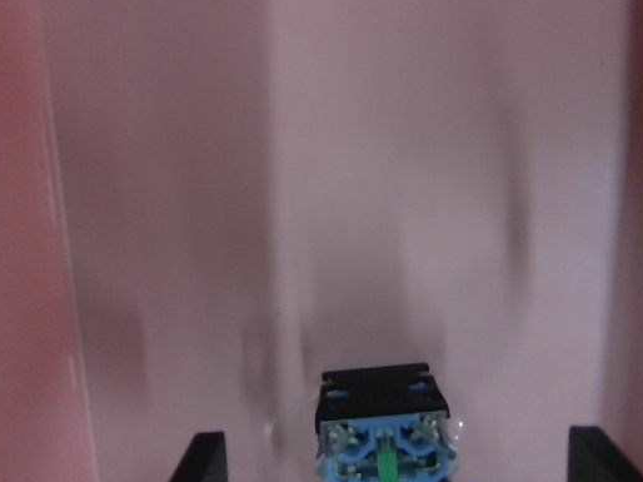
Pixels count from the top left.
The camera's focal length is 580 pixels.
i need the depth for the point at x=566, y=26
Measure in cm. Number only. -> 15.1
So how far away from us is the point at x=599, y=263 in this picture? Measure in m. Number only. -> 0.165
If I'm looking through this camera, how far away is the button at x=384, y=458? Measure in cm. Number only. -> 14.8
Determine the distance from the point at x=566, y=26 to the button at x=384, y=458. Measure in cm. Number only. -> 12.3
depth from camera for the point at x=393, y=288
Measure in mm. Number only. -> 168
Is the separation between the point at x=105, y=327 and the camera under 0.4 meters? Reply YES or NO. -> YES.
